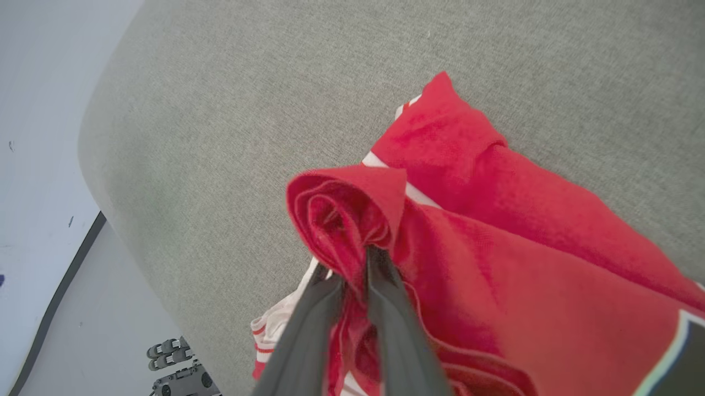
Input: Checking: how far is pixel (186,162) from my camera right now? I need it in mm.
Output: 232 mm.
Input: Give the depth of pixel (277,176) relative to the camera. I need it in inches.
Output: 7 in.
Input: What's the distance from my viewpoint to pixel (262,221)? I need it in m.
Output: 0.19 m.
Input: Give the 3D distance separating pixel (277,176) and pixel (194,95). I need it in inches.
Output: 5 in.
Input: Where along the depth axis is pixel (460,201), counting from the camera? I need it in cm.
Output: 14 cm.
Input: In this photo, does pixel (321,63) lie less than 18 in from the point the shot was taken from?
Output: Yep.
